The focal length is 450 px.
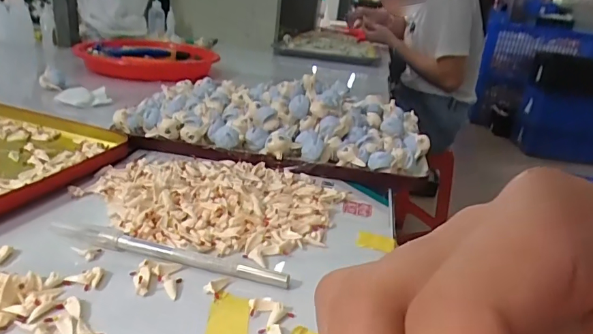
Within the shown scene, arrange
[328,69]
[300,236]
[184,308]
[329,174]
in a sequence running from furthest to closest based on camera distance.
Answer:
[328,69], [329,174], [300,236], [184,308]

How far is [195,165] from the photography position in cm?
37.8

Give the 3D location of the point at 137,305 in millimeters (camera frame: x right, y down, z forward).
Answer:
(-81, 70, 227)

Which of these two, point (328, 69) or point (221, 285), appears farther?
point (328, 69)

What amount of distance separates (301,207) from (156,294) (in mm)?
126

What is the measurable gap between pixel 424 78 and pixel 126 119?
111.7 centimetres

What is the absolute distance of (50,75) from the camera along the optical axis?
552 mm

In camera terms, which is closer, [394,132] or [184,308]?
[184,308]

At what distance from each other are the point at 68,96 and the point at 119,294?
35.5cm

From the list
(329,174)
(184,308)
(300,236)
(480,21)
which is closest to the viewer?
(184,308)

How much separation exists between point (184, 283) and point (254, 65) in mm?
898

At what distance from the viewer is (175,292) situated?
235mm

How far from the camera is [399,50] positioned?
1.50 m

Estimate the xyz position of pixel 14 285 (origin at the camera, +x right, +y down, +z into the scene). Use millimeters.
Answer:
(-138, 58, 218)

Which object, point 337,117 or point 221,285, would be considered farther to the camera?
point 337,117

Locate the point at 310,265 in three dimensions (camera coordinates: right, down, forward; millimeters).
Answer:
(8, 60, 271)

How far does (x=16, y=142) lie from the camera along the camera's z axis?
39.7 centimetres

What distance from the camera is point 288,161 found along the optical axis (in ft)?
1.29

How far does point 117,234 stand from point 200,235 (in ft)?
0.16

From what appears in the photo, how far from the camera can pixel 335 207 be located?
1.120ft

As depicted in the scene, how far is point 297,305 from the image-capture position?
0.779 feet

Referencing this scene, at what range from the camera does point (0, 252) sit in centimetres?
24.8

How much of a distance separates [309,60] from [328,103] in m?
0.63
